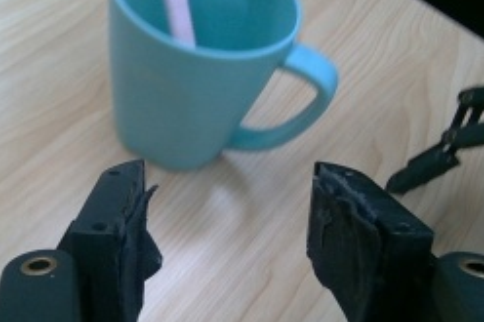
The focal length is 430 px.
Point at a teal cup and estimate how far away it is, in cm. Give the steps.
Position in the image: (186, 86)
Edge pixels: (110, 62), (330, 62)
Span in pixels = 330 - 110 = 220 px
Actual span ~ 10.3 cm
Distance = focal length * actual span / span in pixels = 430 * 10.3 / 220 = 20.1 cm
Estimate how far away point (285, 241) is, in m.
0.248
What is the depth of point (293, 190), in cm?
26.8
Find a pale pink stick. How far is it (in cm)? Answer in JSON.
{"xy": [176, 20], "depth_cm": 21.0}
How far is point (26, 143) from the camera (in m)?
0.245
